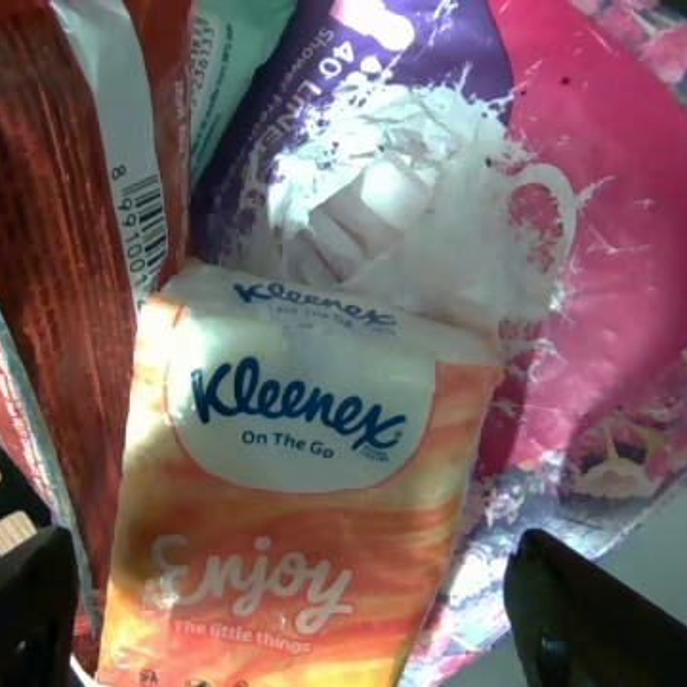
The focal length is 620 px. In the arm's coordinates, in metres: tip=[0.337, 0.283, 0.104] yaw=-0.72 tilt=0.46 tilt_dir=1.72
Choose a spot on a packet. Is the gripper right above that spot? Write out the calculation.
Packet: at (310, 399)
Spot straight below the gripper: (284, 559)
Offset right in the image ≈ 0.004 m
Offset up in the image ≈ 0.026 m
Image right, in the arm's axes = (cos(yaw), sin(yaw)) = (cos(-0.72), sin(-0.72)) = (0.752, -0.659)
Image up, in the arm's axes = (-sin(yaw), cos(yaw)) = (0.659, 0.752)
Move = offset right × image right + offset up × image up = 0.004 × (0.752, -0.659) + 0.026 × (0.659, 0.752) = (0.020, 0.017) m
Goal = tip + move = (0.337, 0.283) + (0.020, 0.017) = (0.357, 0.300) m
Distance to move = √(0.020² + 0.017²) = 0.026 m
Lined up (within 0.02 m)? 0.026 ≥ 0.02, so no
